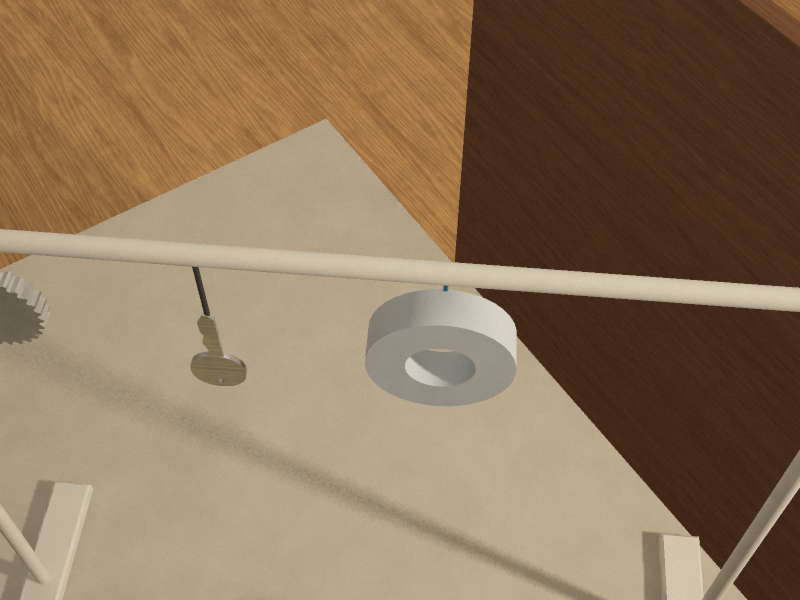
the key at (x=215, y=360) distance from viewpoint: 0.527 meters
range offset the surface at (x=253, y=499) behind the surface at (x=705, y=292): 0.417 meters
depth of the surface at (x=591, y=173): 1.094 meters
